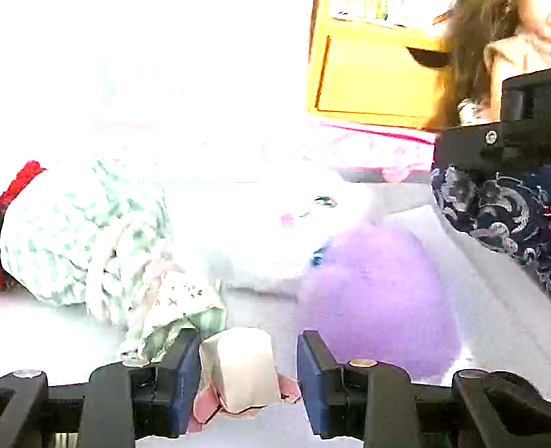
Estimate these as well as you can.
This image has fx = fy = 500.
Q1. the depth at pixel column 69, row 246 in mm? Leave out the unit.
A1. 174

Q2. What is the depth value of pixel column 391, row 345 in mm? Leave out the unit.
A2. 171

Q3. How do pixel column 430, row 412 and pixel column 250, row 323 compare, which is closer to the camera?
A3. pixel column 430, row 412

